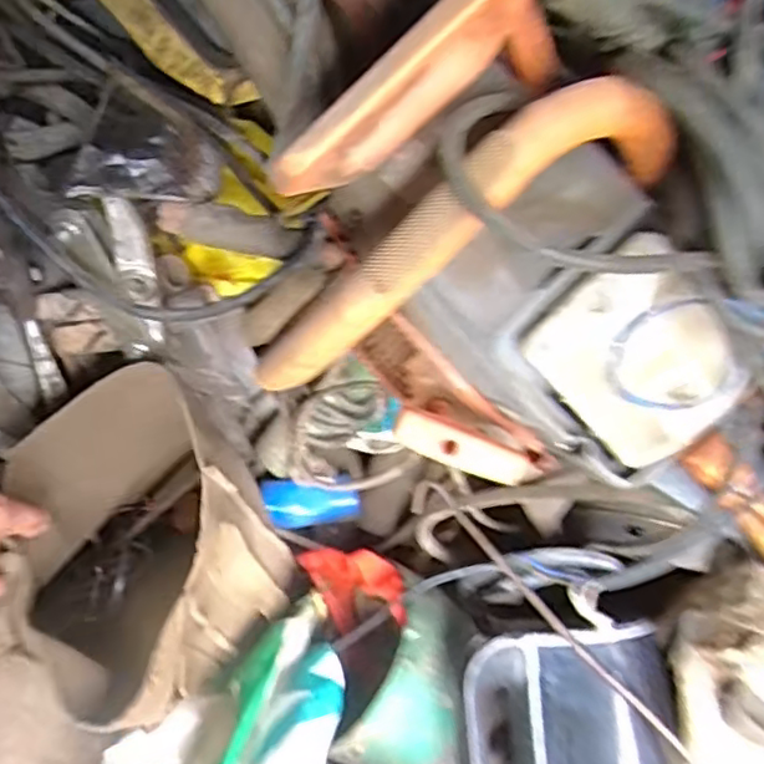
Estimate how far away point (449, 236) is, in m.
0.32
